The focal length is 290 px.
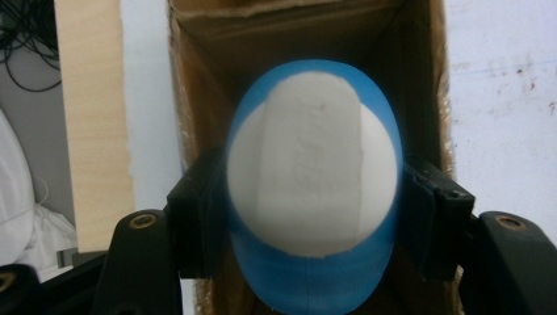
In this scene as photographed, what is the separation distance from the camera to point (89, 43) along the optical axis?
1.007ft

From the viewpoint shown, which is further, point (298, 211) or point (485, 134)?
point (485, 134)

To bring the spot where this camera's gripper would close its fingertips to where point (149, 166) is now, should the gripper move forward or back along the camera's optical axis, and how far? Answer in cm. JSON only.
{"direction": "forward", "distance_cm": 17.5}

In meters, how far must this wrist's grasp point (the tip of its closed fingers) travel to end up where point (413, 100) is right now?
0.061

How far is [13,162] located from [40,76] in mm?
318

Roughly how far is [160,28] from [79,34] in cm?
10.0

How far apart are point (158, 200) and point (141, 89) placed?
0.114m

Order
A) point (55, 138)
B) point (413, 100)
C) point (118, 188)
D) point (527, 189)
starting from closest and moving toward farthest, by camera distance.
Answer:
1. point (413, 100)
2. point (527, 189)
3. point (118, 188)
4. point (55, 138)

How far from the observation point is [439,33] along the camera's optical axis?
10.4 cm

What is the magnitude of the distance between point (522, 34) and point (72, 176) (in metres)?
0.463

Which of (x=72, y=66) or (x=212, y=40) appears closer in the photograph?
(x=212, y=40)

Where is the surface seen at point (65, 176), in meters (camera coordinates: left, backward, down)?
(0.757, -1.001, 0.066)

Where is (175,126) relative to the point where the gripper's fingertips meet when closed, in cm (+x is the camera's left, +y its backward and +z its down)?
(11.3, -17.2, -3.9)

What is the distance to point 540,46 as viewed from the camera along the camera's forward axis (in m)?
0.249

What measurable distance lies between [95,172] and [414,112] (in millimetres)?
317

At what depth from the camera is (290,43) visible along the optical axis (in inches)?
5.68

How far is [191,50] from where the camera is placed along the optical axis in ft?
0.401

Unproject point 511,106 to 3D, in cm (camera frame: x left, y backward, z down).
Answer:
(-20.6, -25.1, -4.5)

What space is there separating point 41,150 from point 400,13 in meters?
1.271

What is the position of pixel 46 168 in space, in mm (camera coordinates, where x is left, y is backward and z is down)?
(831, -1011, 39)

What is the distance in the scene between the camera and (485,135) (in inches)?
9.93

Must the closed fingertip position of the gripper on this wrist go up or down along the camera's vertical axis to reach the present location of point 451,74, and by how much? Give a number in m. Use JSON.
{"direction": "up", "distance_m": 0.083}

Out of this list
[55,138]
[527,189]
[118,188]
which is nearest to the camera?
[527,189]

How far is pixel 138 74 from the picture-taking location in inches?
11.44

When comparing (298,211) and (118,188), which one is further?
(118,188)

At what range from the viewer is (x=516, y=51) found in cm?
25.1

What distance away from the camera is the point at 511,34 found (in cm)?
25.2
